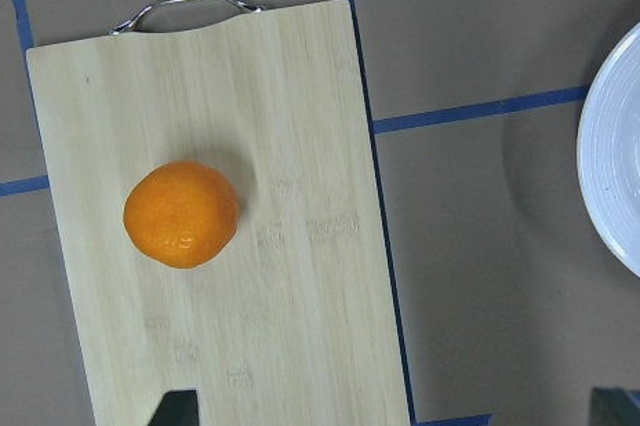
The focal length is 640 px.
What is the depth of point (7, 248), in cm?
50.0
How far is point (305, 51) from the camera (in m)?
0.468
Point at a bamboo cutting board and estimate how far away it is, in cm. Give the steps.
Location: (277, 328)
Edges: (67, 266), (380, 217)
Apparent span = sqrt((380 - 67)^2 + (266 - 217)^2) = 317 px
Real span: about 24.2 cm
Distance = focal length * real span / apparent span = 640 * 24.2 / 317 = 48.9 cm
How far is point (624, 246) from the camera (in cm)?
45.3
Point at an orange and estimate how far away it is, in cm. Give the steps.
Location: (184, 208)
Edges: (144, 252), (221, 175)
Apparent span = sqrt((221 - 144)^2 + (252 - 175)^2) = 109 px
Real span: about 7.1 cm
Distance = focal length * real span / apparent span = 640 * 7.1 / 109 = 41.7 cm
